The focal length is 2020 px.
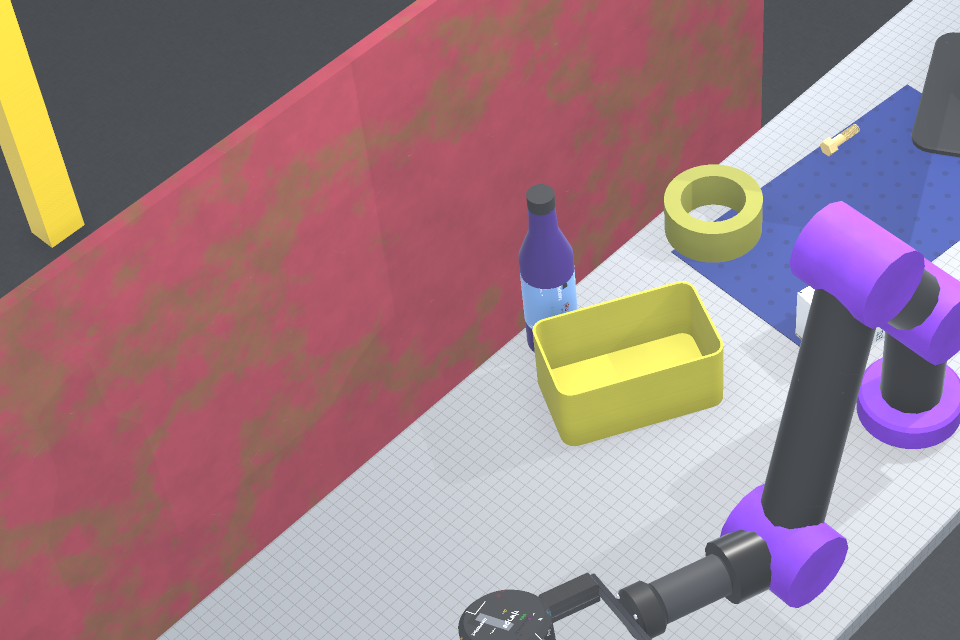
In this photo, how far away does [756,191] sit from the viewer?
2366 millimetres

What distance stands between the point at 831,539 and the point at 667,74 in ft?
3.801

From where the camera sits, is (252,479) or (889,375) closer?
(889,375)

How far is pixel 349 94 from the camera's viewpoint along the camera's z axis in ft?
7.988

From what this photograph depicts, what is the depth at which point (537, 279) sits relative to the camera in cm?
219.3

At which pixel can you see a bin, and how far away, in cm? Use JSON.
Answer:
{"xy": [627, 353], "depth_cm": 227.8}

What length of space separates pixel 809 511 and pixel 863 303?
21.9cm

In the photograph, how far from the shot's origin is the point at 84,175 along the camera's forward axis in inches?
142.93

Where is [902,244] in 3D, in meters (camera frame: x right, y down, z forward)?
(0.393, -0.070, 1.884)

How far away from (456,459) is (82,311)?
1.497ft

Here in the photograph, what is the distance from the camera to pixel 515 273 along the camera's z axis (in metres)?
2.918

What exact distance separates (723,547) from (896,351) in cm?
29.8

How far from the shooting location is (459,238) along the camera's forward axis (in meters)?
2.766

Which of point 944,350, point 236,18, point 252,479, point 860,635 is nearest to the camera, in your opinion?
point 944,350

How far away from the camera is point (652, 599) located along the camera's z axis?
1.930m

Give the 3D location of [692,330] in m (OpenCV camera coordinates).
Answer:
(0.239, 0.012, 2.277)

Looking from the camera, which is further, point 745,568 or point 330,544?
point 330,544

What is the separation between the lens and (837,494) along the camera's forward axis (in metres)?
2.127
